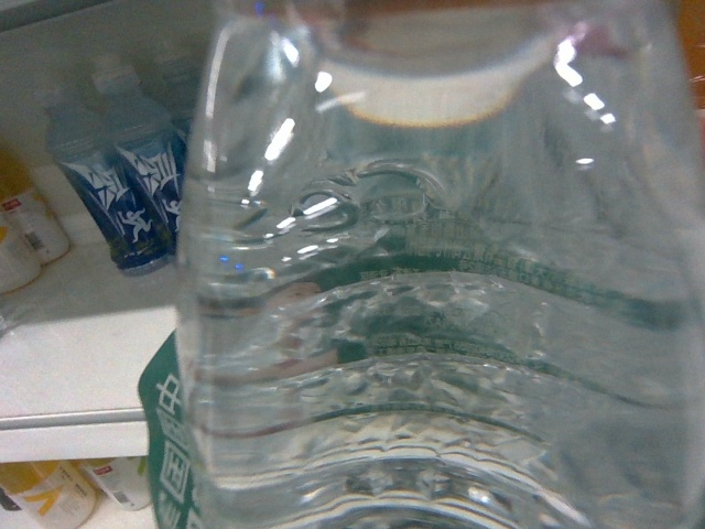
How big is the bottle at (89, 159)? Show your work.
Real size: about 23.2 cm
Endpoints: (48, 87), (154, 269)
Size in the image = sqrt((154 - 48)^2 + (269 - 87)^2) = 211 px
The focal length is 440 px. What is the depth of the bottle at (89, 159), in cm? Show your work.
Depth = focal length * real size / size in the image = 440 * 23.2 / 211 = 48.4 cm
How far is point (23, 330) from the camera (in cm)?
47.6
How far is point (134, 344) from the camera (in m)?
0.41
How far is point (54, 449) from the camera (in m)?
0.34
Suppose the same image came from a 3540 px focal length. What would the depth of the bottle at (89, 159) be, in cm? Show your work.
Depth = focal length * real size / size in the image = 3540 * 23.2 / 211 = 389.2 cm
